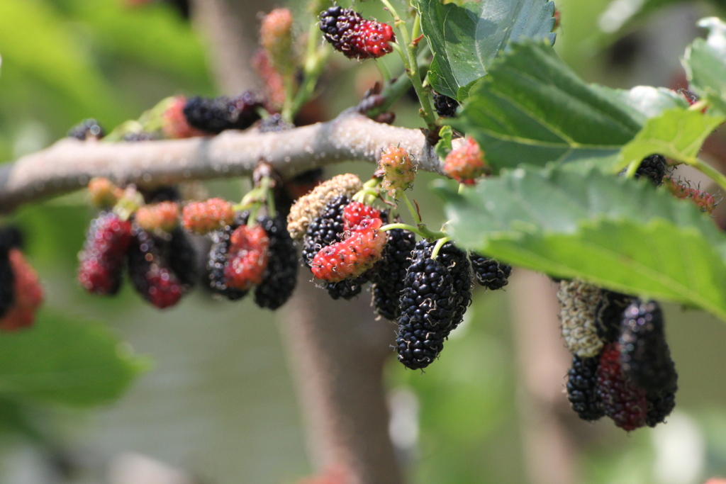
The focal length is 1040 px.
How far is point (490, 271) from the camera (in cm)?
20.8
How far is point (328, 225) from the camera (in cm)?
22.0
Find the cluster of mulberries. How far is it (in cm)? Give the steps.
Pixel: (390, 264)
Edge pixels: (305, 197), (461, 319)
Span in the image = sqrt((461 - 305)^2 + (319 - 197)^2) = 198 px
Physical span ≈ 4.0 cm
Distance = focal length * physical span / span in the image = 1040 * 4.0 / 198 = 21.0 cm
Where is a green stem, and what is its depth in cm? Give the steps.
Pixel: (413, 66)
Edge pixels: (387, 0), (432, 130)
Span in the image = sqrt((432 - 387)^2 + (130 - 0)^2) = 138 px
Physical span ≈ 2.8 cm
Distance = focal length * physical span / span in the image = 1040 * 2.8 / 138 = 21.1 cm
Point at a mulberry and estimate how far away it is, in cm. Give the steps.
Pixel: (425, 308)
Edge pixels: (417, 368), (430, 244)
Span in the image = sqrt((430 - 417)^2 + (368 - 244)^2) = 125 px
Physical span ≈ 2.4 cm
Distance = focal length * physical span / span in the image = 1040 * 2.4 / 125 = 20.0 cm
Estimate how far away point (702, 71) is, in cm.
18.9
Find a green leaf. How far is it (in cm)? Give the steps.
Pixel: (551, 111)
Edge pixels: (464, 109), (684, 104)
Span in the image = sqrt((684 - 464)^2 + (109 - 104)^2) = 220 px
Physical span ≈ 3.9 cm
Distance = focal length * physical span / span in the image = 1040 * 3.9 / 220 = 18.4 cm
